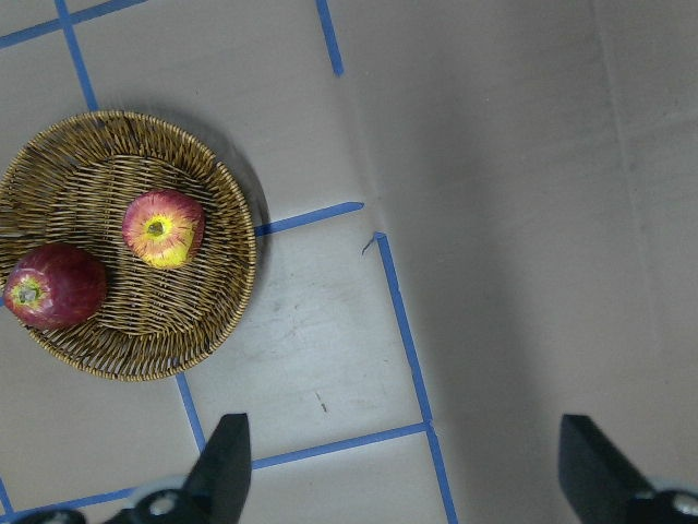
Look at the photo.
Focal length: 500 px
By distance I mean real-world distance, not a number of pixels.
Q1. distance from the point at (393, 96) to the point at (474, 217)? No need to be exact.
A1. 14cm.

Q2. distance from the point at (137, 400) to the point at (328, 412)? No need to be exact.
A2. 20cm.

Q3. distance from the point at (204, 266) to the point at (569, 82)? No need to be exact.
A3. 38cm.

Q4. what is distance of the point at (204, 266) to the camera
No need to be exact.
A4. 49cm.

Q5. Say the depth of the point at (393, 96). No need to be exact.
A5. 47cm.

